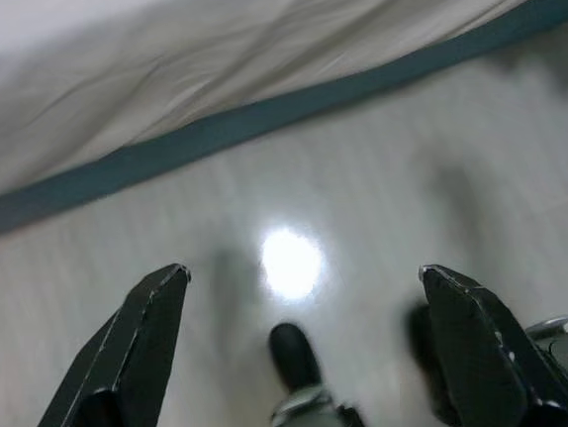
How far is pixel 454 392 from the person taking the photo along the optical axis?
3.72 inches

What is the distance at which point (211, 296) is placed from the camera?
673 millimetres

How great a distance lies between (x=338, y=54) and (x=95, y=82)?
0.249 meters

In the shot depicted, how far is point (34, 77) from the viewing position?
328 mm

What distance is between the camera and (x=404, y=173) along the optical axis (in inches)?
28.89

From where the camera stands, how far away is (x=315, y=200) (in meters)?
0.704

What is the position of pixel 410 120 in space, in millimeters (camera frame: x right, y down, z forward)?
(235, -174, 757)

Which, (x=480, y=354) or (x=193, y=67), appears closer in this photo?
(x=480, y=354)

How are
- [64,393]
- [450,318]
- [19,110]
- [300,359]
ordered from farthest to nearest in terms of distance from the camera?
[300,359], [19,110], [450,318], [64,393]

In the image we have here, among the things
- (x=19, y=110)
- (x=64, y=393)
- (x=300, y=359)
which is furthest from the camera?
(x=300, y=359)

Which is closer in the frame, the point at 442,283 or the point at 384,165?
the point at 442,283

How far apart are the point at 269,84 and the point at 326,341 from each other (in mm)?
433

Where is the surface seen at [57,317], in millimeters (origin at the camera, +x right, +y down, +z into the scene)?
(-376, 173, 663)

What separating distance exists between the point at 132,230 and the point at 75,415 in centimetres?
65.4

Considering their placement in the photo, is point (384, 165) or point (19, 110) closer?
point (19, 110)

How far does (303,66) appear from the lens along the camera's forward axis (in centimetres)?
43.2

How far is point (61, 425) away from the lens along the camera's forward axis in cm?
6.3

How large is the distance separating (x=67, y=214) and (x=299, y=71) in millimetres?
478

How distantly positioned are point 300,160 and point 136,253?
1.055ft

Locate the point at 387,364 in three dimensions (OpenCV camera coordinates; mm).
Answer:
(171, 249, 675)

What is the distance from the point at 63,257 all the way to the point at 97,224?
0.249 ft

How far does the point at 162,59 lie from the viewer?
0.358m

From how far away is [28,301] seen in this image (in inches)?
26.14
